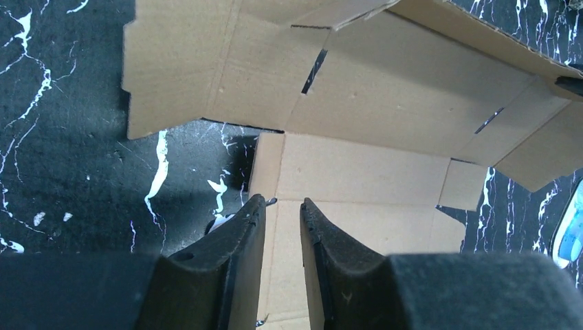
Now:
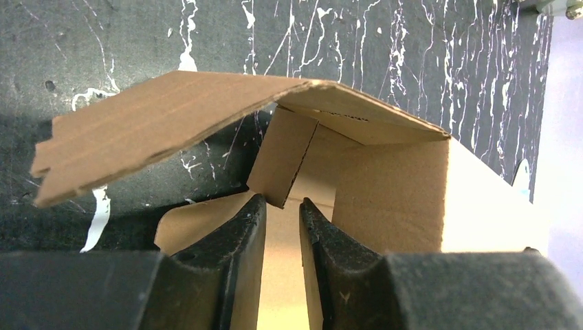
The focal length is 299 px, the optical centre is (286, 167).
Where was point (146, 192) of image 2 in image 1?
[193, 161]
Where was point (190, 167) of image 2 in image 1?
[227, 146]
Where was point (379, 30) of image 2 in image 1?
hidden
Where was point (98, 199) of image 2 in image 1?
[160, 161]
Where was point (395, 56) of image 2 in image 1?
hidden
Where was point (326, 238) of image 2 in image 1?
on the gripper
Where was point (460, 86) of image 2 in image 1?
hidden
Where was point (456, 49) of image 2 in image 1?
hidden
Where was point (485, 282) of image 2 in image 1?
on the gripper
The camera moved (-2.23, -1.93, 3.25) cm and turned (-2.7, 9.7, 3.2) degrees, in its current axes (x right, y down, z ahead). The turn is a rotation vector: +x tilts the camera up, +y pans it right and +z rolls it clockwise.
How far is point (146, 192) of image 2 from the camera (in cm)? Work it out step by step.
Match in image 1: (193, 161)
Lens distortion: small
With the camera's turn undone = (193, 161) rotated by (2.7, -9.7, -3.2) degrees = (133, 153)
Shift in y = 153 - 192 = -39 px
Pixels from centre = 153 - 167 = -14 px
Depth = (focal length * move down - pixels from centre * move ahead) / shift = (299 * (-1.93) - (-14) * 3.25) / (-39) = (-577.07 - (-45.5)) / (-39) = -531.57 / (-39) = 13.6 cm
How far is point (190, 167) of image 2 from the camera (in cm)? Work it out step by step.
Match in image 1: (227, 146)
Lens distortion: small
With the camera's turn undone = (227, 146) rotated by (2.7, -9.7, -3.2) degrees = (170, 135)
Shift in y = 135 - 167 = -32 px
Pixels from centre = 135 - 167 = -32 px
Depth = (focal length * move down - pixels from centre * move ahead) / shift = (299 * (-1.93) - (-32) * 3.25) / (-32) = (-577.07 - (-104)) / (-32) = -473.07 / (-32) = 14.8 cm
